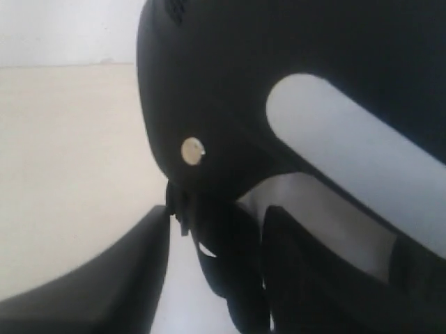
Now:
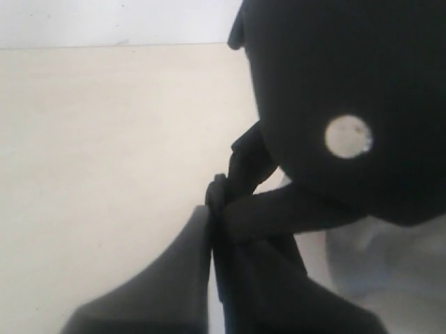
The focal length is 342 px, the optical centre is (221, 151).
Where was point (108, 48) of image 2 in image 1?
[92, 66]
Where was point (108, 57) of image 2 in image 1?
[92, 74]
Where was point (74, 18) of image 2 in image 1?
[60, 40]
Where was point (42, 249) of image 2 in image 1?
[22, 239]
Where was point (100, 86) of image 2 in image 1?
[82, 100]
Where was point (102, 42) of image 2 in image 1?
[86, 61]
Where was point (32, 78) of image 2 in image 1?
[20, 93]
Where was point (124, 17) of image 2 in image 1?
[106, 38]
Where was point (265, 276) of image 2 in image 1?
on the gripper
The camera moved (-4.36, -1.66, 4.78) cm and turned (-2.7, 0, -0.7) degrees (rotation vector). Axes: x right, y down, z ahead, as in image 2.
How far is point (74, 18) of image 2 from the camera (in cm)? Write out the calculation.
Same point in image 1: (60, 40)
Lens distortion: small
With the camera's turn undone = (60, 40) rotated by (2.7, 0, 0.7) degrees = (59, 20)
Parallax in x = 59 - 74 = -15 px
Pixels from centre = 59 - 221 = -162 px
Depth = (focal length × move right - pixels from centre × move ahead) / parallax = (342 × (-4.36) - (-162) × 4.78) / (-15) = (-1491.12 - (-774.36)) / (-15) = -716.76 / (-15) = 47.8 cm
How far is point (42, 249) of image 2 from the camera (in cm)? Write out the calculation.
Same point in image 1: (22, 239)
Lens distortion: small
With the camera's turn undone = (22, 239) rotated by (2.7, 0, 0.7) degrees = (23, 220)
Parallax in y = 220 - 249 = -29 px
Pixels from centre = 220 - 151 = 69 px
Depth = (focal length × move down - pixels from centre × move ahead) / parallax = (342 × (-1.66) - 69 × 4.78) / (-29) = (-567.72 - 329.82) / (-29) = -897.54 / (-29) = 30.9 cm
